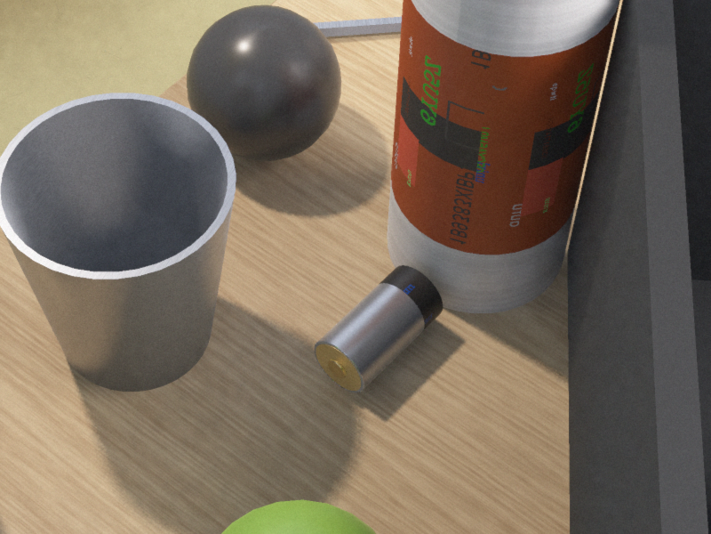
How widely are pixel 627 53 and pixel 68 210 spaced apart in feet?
0.747

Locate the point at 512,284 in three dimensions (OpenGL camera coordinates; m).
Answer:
(0.063, -0.007, -0.643)

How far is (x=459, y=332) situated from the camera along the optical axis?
0.650 meters

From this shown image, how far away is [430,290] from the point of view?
633 millimetres

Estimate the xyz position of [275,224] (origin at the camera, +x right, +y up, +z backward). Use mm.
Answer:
(-34, 18, -681)

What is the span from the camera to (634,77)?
0.517 meters

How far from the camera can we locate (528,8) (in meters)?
0.518

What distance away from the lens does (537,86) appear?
54.9 cm

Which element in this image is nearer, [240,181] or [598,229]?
[598,229]

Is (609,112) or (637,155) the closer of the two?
(637,155)

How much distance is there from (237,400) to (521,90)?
0.173 meters

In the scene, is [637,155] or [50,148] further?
[50,148]

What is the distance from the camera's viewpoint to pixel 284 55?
0.654m

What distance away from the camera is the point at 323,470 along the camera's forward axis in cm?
61.0

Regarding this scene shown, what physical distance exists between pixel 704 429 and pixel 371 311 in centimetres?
13.8

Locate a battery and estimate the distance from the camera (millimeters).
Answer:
[379, 328], 619 millimeters

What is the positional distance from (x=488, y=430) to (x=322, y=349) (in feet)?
0.238

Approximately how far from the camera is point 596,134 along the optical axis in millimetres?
605
